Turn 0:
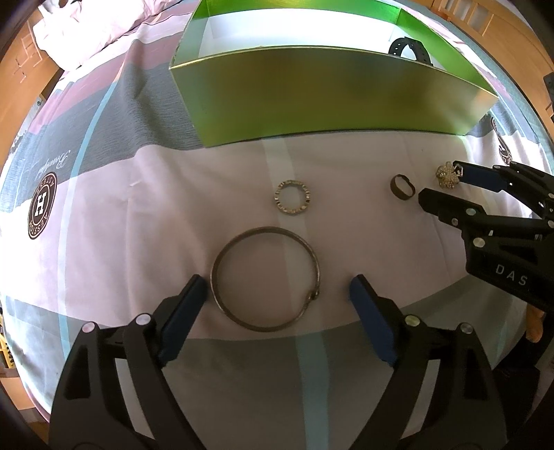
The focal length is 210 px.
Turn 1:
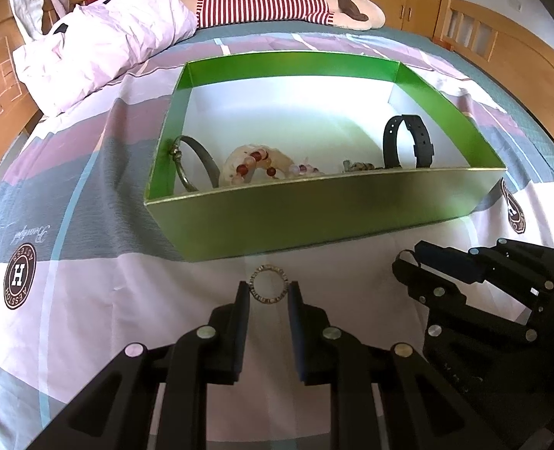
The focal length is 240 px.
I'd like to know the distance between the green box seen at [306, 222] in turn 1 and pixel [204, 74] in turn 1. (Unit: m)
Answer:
~0.209 meters
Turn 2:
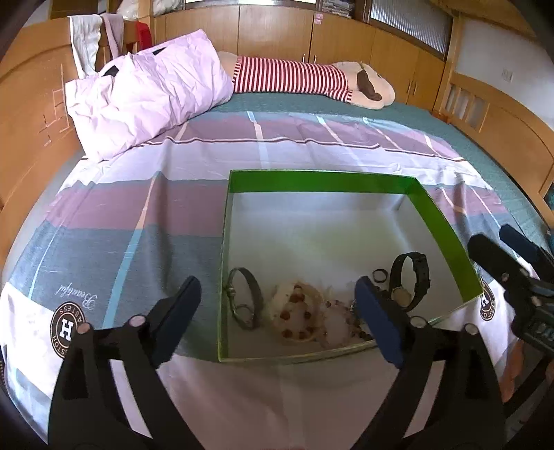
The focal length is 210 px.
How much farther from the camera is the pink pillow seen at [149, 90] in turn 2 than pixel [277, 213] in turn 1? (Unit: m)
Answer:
0.261 meters
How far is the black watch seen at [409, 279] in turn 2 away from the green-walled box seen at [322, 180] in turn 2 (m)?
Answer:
~0.177 meters
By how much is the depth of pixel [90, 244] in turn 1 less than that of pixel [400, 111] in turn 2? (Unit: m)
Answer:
0.726 meters
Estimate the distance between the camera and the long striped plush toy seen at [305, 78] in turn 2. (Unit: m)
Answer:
~0.771 meters
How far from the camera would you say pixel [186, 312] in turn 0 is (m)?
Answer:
~0.084 meters
